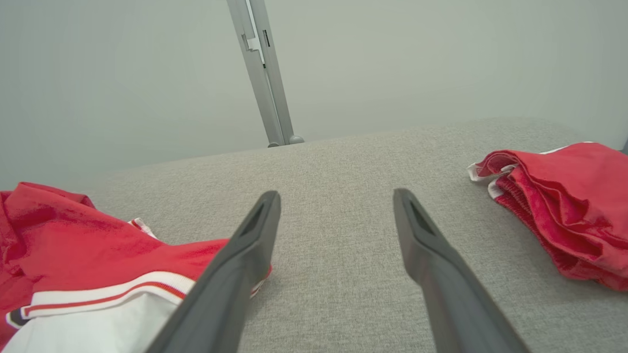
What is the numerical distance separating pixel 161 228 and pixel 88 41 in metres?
0.61

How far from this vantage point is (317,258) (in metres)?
0.24

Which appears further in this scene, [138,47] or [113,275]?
[138,47]

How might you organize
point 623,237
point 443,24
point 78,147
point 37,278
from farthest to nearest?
point 78,147 > point 443,24 > point 37,278 > point 623,237

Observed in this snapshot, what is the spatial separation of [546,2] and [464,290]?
31.28 inches

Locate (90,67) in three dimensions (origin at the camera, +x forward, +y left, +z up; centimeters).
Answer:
(67.8, 53.0, 25.8)

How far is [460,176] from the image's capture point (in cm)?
30.2

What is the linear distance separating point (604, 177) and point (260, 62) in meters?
0.64

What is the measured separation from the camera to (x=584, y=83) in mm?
654

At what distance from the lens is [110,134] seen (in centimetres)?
77.1

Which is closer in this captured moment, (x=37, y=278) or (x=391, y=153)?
(x=37, y=278)

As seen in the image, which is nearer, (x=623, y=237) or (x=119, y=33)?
(x=623, y=237)

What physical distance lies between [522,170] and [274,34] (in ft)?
1.92

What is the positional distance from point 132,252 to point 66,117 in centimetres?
74.0

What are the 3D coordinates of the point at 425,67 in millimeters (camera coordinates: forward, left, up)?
(658, -263, 258)

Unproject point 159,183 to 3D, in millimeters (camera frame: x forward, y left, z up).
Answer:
(399, 213, -10)

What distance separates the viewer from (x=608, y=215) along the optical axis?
0.17m

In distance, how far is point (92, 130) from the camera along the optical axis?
0.77m

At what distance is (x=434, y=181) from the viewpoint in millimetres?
300

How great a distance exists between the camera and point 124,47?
0.65 metres

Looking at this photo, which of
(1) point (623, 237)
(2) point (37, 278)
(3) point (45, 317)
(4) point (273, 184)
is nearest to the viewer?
(1) point (623, 237)

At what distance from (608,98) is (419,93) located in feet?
1.62

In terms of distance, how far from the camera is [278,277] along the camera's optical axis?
22.9 centimetres
